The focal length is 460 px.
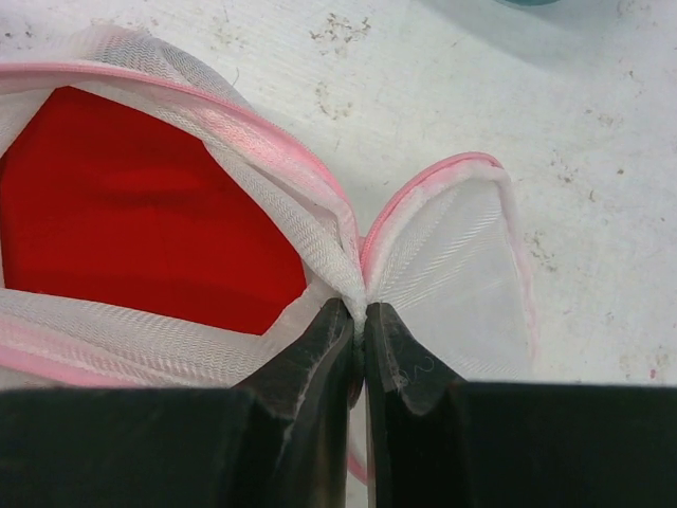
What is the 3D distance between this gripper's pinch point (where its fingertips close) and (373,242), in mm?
23

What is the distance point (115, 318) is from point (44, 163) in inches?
3.14

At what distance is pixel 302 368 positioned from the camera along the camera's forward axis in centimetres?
8.8

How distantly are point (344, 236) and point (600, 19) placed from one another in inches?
11.41

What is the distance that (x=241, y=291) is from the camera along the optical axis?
0.199 m

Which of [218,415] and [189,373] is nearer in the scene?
[218,415]

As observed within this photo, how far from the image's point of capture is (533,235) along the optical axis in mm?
276

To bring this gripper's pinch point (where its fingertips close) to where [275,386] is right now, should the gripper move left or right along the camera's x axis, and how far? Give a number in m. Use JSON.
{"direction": "left", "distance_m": 0.017}

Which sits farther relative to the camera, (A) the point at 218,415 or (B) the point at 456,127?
(B) the point at 456,127

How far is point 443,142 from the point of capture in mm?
277

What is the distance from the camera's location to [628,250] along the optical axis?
28.3cm

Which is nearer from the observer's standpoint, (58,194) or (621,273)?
(58,194)

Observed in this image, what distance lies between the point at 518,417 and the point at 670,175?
1.138ft

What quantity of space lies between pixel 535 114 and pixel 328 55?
137 mm

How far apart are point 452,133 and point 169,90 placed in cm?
18.0

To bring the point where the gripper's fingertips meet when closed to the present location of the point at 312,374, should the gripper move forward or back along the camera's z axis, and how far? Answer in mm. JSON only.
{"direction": "back", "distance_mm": 63}

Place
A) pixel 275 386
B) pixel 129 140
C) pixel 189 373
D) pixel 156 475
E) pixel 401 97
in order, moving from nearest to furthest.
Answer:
pixel 156 475
pixel 275 386
pixel 189 373
pixel 129 140
pixel 401 97

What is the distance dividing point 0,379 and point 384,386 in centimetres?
20.1

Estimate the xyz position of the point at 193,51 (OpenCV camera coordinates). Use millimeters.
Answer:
(-82, -115, 263)

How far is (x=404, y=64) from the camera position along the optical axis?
28.1cm

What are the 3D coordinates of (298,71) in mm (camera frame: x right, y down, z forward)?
(-23, -107, 271)

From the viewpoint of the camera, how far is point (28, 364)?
0.477 ft

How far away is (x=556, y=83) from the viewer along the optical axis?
11.61 inches

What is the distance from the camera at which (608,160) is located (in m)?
0.292

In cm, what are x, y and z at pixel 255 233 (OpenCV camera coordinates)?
(-3.5, -0.9, 19.8)

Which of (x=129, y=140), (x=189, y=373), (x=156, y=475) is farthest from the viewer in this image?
(x=129, y=140)

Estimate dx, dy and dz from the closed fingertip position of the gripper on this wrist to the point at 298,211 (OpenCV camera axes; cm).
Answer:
(-1.9, -3.2, 0.0)
